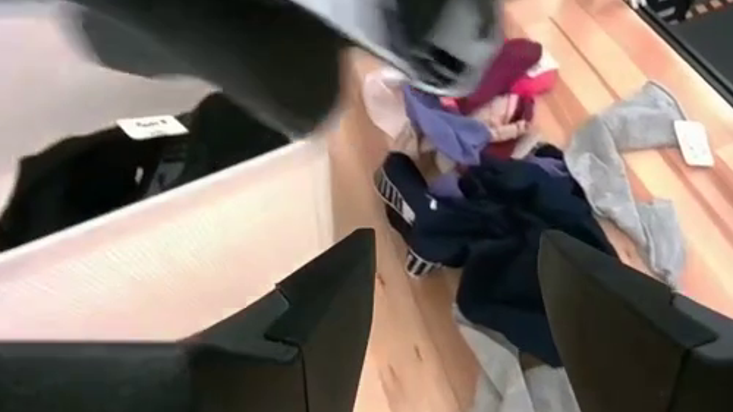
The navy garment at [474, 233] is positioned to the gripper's right.
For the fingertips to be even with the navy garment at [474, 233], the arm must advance 26.5 cm.
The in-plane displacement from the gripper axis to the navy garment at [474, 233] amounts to 3.9 cm to the right and 13.7 cm down.
